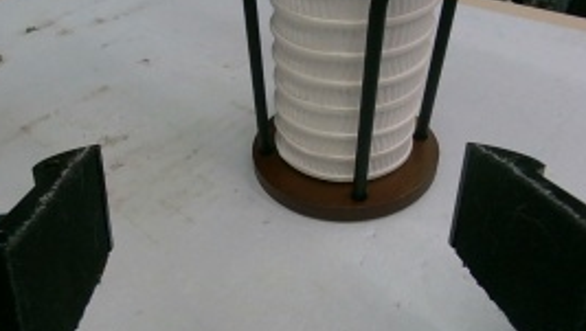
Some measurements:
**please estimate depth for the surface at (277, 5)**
221 mm.

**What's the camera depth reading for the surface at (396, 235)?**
243 mm.

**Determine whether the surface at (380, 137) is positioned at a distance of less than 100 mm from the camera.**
No.

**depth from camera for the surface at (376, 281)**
221 mm.

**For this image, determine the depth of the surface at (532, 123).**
312 mm.

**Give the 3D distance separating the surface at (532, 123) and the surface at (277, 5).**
185 mm.

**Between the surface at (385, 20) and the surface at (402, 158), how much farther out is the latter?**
74 mm.

